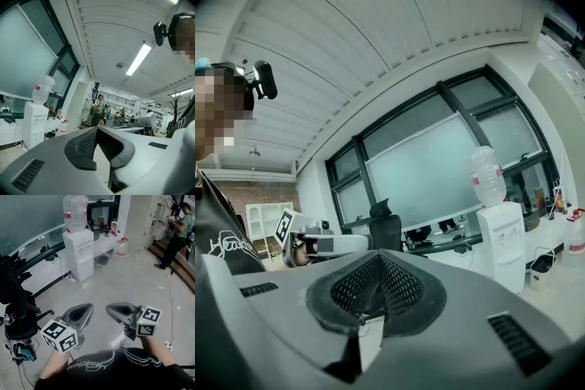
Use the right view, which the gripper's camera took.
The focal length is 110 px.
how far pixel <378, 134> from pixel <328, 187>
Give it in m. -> Approx. 1.45 meters.
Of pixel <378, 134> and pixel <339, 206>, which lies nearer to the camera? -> Pixel <378, 134>.
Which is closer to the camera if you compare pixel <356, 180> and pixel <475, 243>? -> Pixel <475, 243>.
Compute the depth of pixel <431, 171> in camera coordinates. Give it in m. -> Approx. 1.49 meters.
